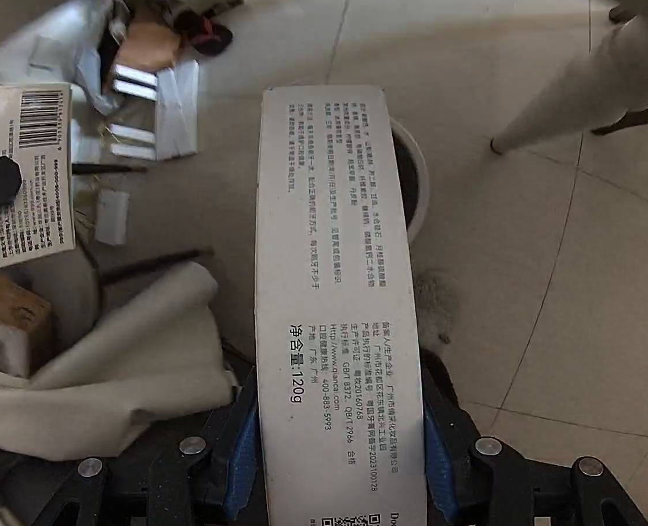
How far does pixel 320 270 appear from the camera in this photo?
0.337ft

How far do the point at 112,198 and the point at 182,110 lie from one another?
34.4 cm

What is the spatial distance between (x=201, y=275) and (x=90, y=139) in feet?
2.058

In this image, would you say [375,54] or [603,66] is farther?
[375,54]

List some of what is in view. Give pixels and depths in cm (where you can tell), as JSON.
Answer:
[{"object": "bin", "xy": [415, 176], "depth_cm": 49.2}, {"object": "carton", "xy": [42, 177]}, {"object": "long toothpaste box", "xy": [339, 356], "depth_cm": 9.6}]

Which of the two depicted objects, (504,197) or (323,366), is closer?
(323,366)

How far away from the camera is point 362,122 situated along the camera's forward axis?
0.381ft

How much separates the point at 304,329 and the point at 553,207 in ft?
2.464

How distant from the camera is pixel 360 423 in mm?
91

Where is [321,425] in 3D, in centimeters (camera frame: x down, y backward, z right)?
(4.4, -9.1, -0.1)

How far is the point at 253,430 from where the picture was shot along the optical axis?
8.8cm

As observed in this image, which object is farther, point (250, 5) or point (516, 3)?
point (250, 5)

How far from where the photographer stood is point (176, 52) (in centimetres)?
81.0

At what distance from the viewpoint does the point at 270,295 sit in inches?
3.97

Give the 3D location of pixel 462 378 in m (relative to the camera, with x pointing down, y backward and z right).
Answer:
(0.265, -0.755, 0.319)

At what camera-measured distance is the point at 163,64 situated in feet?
2.631

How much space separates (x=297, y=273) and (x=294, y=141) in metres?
0.044

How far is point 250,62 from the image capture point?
780 millimetres
